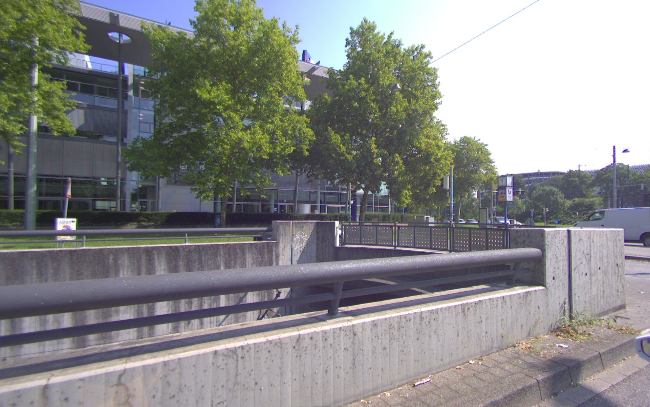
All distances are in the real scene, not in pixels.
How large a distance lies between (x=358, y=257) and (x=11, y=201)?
111ft

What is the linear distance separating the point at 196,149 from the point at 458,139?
2002 inches

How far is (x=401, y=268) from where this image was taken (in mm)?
9807

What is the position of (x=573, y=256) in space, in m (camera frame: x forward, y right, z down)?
(11.11, 8.20, 1.63)

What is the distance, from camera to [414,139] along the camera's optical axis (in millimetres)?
26509

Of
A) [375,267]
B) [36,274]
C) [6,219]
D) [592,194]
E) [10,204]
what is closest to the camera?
[36,274]

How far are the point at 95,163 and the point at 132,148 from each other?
74.2 feet

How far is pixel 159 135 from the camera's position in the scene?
2098cm

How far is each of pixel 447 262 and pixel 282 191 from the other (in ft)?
156

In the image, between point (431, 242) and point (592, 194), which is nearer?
point (431, 242)

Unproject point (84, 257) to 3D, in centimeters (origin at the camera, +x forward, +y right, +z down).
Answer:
(789, -574, 117)

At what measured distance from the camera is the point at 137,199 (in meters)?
37.4

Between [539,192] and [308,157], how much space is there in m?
67.1

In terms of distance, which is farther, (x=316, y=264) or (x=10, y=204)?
(x=10, y=204)

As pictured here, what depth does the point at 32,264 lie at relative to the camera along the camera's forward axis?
7.41 metres

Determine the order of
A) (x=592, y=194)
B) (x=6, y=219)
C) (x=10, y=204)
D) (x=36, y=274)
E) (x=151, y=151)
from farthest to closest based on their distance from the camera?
(x=592, y=194) > (x=10, y=204) > (x=6, y=219) > (x=151, y=151) > (x=36, y=274)

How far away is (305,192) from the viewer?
5681 cm

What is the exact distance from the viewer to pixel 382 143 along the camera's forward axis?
2521 centimetres

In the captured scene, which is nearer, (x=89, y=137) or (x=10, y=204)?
(x=10, y=204)

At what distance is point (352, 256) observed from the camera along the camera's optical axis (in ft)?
35.2

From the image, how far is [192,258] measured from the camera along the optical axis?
9110mm

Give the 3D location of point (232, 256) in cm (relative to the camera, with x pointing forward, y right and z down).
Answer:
(966, -276, 141)

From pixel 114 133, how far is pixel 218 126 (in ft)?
86.3
